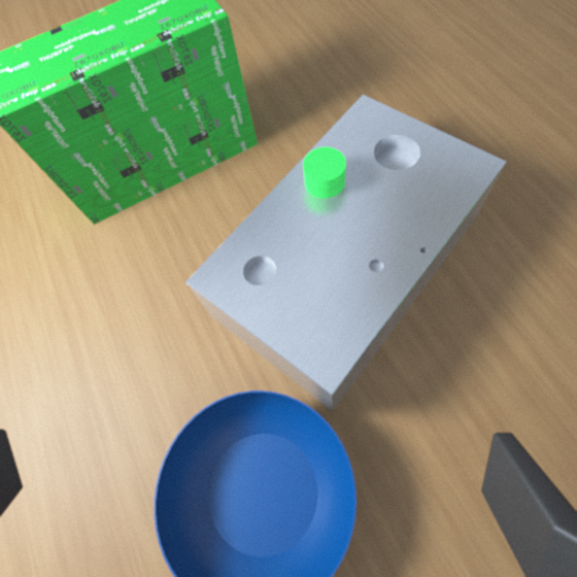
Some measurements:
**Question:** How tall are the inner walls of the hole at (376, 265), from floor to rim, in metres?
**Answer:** about 0.005 m

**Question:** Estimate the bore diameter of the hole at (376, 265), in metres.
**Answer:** about 0.009 m

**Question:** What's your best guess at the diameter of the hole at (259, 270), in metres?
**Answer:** about 0.022 m

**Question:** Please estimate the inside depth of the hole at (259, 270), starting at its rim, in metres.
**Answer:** about 0.008 m

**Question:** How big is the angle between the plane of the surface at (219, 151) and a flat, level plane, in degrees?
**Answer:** about 90°

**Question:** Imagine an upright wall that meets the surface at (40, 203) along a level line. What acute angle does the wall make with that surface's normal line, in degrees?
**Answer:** about 0°

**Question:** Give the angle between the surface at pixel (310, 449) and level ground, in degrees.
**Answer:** about 38°

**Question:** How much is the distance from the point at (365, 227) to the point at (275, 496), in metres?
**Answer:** about 0.184 m

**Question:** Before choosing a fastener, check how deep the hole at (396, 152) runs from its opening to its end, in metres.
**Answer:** about 0.013 m

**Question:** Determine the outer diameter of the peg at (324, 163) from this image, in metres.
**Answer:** about 0.028 m

